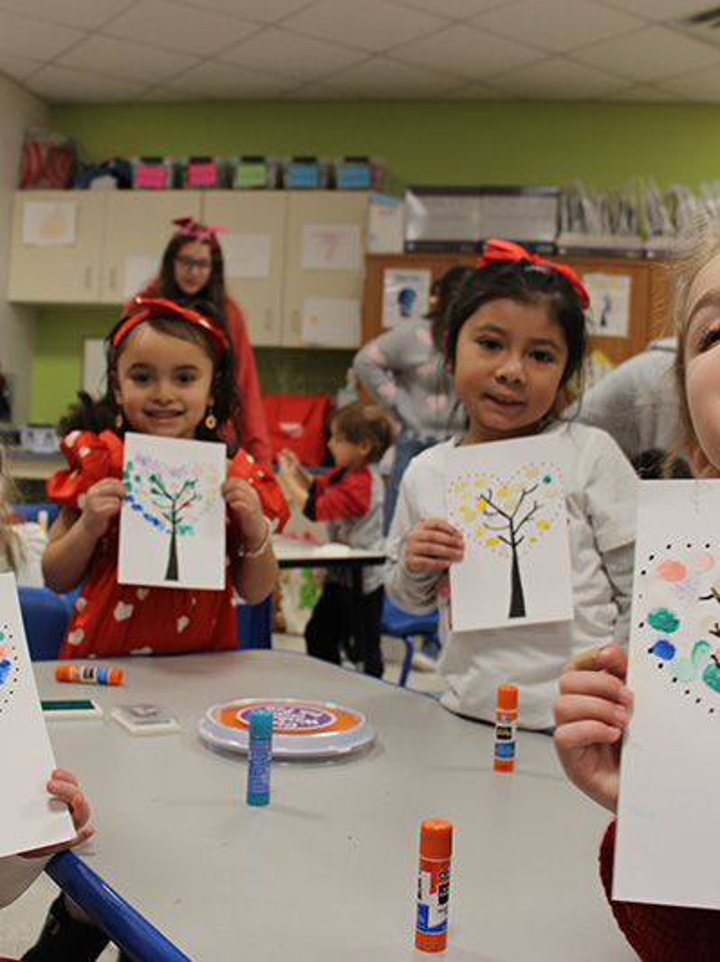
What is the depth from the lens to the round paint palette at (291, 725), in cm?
122.4
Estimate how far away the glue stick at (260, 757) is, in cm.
102.1
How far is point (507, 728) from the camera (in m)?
1.188
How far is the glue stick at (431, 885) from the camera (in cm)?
72.4
